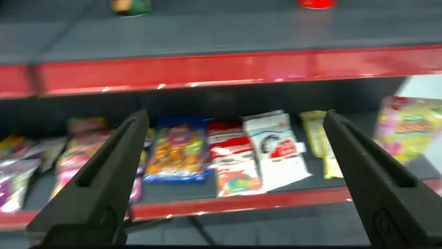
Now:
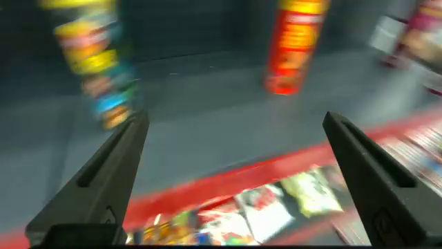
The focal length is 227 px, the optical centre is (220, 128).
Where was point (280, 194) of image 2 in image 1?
[301, 149]
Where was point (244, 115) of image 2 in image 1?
[255, 19]
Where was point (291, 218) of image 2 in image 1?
[309, 175]
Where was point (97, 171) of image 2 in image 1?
on the gripper
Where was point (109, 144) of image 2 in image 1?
on the gripper
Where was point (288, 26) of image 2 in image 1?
out of view
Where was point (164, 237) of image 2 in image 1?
[172, 161]
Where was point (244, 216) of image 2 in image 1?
[257, 162]
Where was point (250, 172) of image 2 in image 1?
[234, 58]
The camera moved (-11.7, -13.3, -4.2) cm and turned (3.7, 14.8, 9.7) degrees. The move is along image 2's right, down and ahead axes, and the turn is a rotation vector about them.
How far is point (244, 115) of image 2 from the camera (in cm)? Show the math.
Same point in image 1: (255, 19)
Lens distortion: small
With the camera's turn undone = (255, 19) rotated by (-3.7, -14.8, -9.7) degrees = (179, 37)
Shift in y = 37 − 115 = -78 px
Pixels from centre = 37 − 128 = -91 px
Depth = (focal length × move down − pixels from centre × move ahead) ÷ shift = (227 × (-13.3) − (-91) × (-4.2)) ÷ (-78) = (-3019.1 − 382.2) ÷ (-78) = -3401.3 ÷ (-78) = 43.6 cm
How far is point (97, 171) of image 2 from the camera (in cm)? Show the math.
Same point in image 1: it moves with the camera, so can't triangulate
Depth by eye ≈ 8.6 cm
